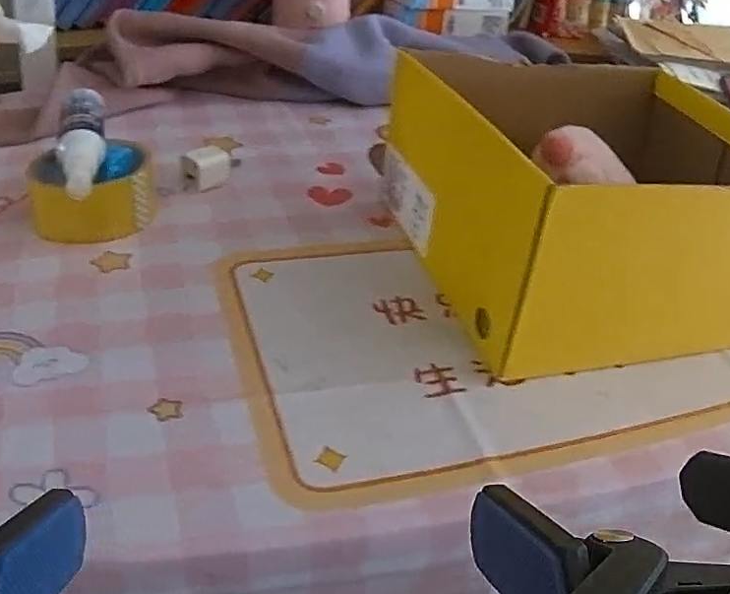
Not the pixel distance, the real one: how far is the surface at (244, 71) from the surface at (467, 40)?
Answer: Best guess: 0.258m.
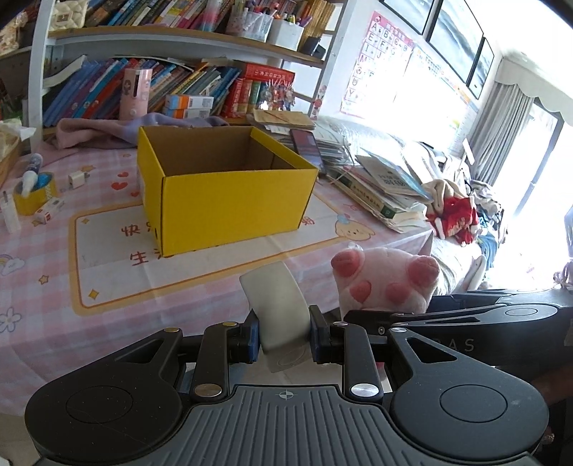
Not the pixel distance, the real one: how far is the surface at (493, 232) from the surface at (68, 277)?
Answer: Best guess: 3.079m.
